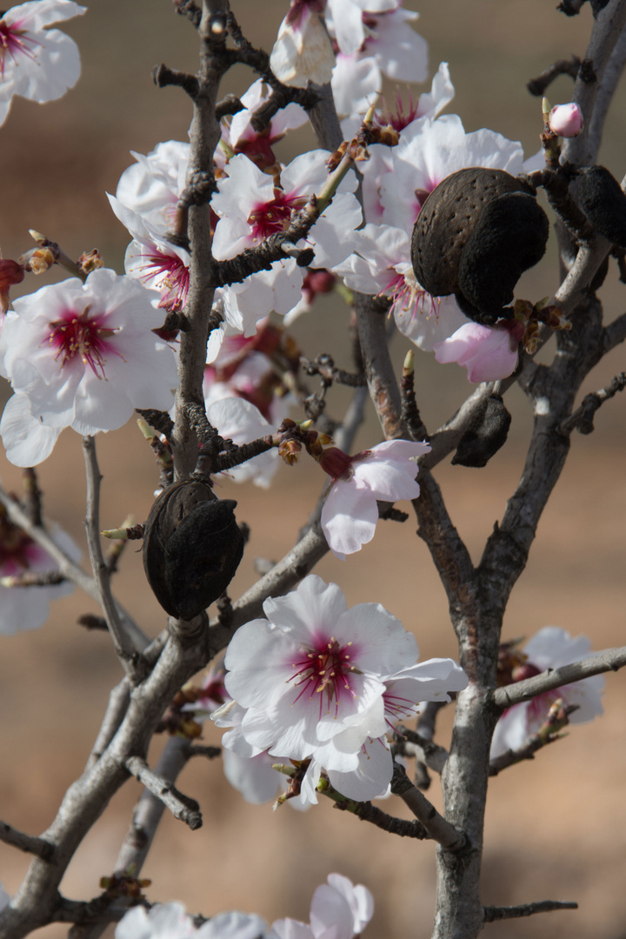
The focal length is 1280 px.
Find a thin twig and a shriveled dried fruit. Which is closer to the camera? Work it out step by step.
Thin twig: pixel (102, 566), depth ~ 31.0 cm
Shriveled dried fruit: pixel (479, 239), depth ~ 23.2 cm
Comparison: 23.2 < 31.0
Answer: shriveled dried fruit
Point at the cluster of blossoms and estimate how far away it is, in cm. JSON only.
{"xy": [327, 688], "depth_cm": 24.9}
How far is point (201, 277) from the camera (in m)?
0.241
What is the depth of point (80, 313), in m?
0.244
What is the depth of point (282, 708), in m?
0.244
